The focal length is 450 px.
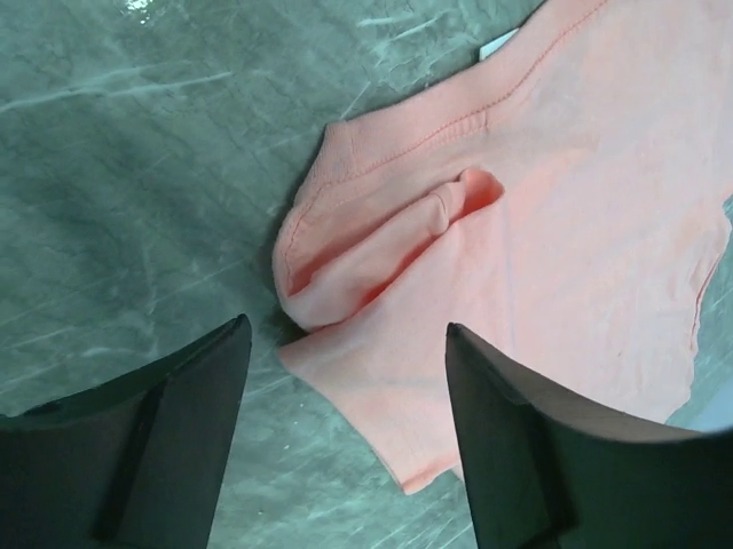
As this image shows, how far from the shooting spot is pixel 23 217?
0.125 m

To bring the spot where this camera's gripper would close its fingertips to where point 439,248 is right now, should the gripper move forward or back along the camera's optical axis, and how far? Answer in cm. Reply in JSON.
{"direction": "forward", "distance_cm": 5.5}

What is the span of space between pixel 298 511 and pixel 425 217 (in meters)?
0.184

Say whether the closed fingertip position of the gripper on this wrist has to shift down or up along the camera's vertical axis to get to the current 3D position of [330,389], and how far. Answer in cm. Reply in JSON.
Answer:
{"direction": "down", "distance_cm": 3.6}

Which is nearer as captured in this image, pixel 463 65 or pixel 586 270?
pixel 463 65

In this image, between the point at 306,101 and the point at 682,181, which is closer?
the point at 306,101

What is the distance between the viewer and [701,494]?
4.1 centimetres

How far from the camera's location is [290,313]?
172 mm

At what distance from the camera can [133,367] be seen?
0.535ft

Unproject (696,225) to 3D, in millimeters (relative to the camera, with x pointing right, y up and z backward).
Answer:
(302, 47, -403)

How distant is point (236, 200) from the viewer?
0.518 feet

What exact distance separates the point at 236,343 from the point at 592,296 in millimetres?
303

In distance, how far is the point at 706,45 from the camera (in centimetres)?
28.2

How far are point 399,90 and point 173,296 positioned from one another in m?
0.116

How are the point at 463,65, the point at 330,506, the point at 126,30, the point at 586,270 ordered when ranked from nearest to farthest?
the point at 126,30, the point at 463,65, the point at 330,506, the point at 586,270

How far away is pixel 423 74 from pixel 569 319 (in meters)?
0.239

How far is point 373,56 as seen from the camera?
16.3cm

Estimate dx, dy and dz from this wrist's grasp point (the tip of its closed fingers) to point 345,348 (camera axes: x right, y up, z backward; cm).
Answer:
(-0.3, -1.3, -4.7)

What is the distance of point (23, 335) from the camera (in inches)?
5.45

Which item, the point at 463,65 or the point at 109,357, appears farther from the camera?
the point at 463,65

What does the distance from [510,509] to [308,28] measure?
147mm

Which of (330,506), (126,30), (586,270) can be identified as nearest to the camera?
(126,30)

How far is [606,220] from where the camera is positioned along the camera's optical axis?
0.307 meters

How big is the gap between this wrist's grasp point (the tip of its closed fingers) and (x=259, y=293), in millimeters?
48

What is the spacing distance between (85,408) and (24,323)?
8.8 centimetres

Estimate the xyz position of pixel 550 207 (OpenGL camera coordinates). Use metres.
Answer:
(0.110, 0.041, -0.264)

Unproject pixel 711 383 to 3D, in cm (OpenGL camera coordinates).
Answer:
(58.4, -17.9, -74.6)
